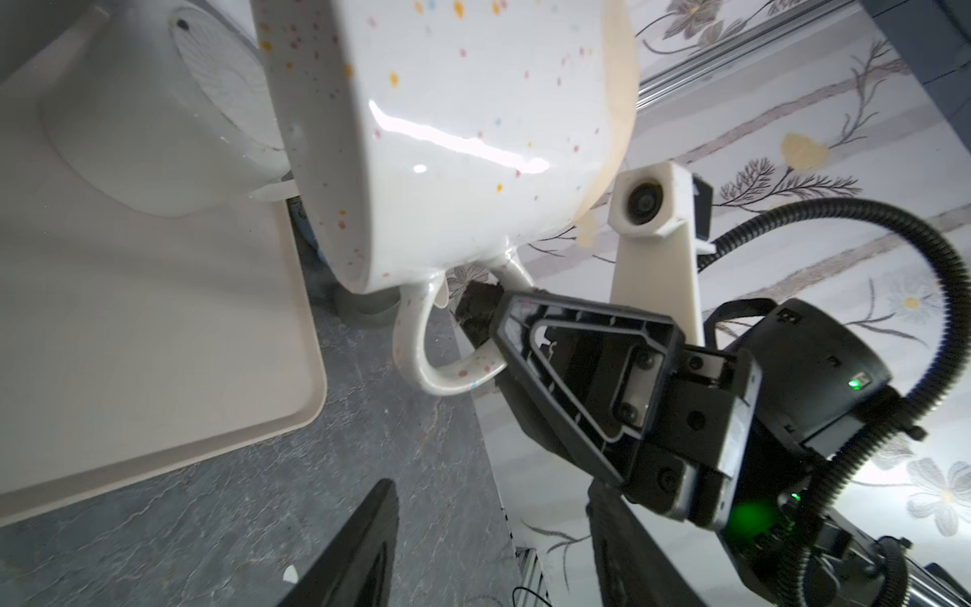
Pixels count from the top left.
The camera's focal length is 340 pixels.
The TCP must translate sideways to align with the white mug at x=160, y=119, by 163 millimetres left.
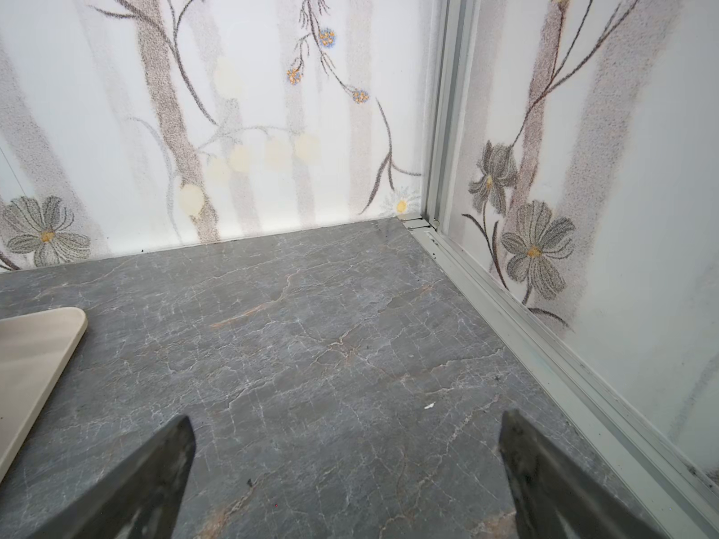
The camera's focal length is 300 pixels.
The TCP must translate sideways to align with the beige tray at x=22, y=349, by 308 millimetres left.
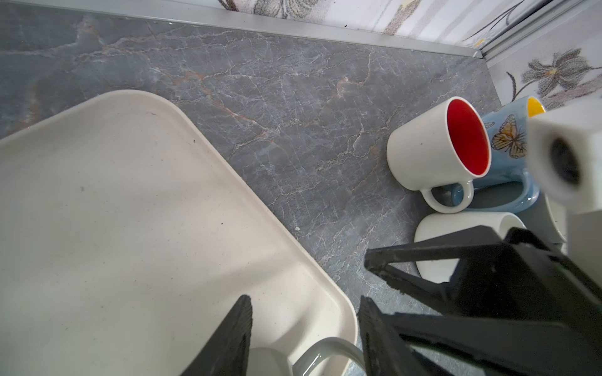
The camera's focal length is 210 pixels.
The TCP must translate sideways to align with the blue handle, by 229 millimetres right.
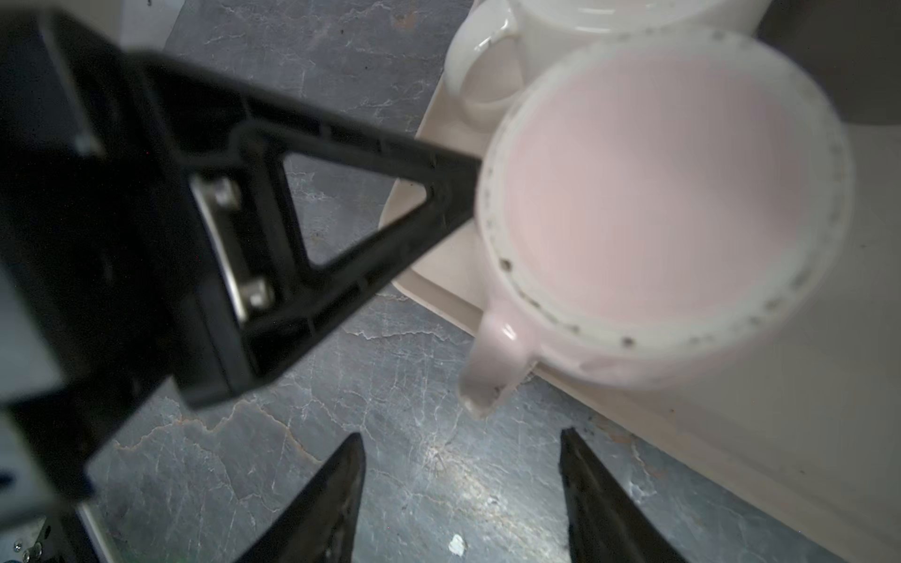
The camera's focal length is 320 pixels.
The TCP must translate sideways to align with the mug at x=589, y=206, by 25 millimetres right.
